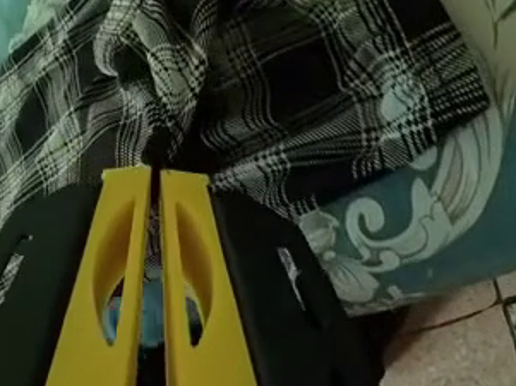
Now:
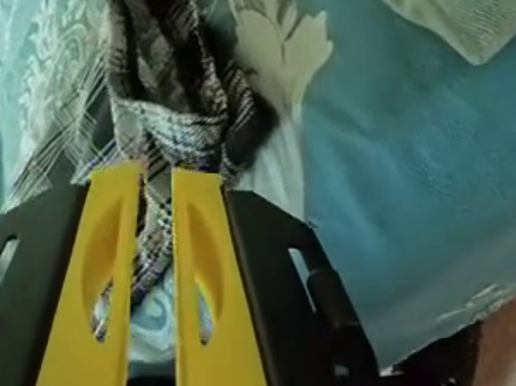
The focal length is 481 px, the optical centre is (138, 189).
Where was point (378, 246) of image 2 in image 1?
out of view
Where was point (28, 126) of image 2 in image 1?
out of view
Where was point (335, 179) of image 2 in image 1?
out of view
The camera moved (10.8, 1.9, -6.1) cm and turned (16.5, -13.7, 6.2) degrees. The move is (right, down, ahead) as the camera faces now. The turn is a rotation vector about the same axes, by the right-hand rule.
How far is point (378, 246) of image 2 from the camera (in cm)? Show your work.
Same point in image 1: out of view, so can't triangulate
Depth by eye ≈ 16.6 cm
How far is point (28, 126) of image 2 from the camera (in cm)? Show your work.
Same point in image 1: out of view, so can't triangulate
Depth by eye ≈ 43.9 cm
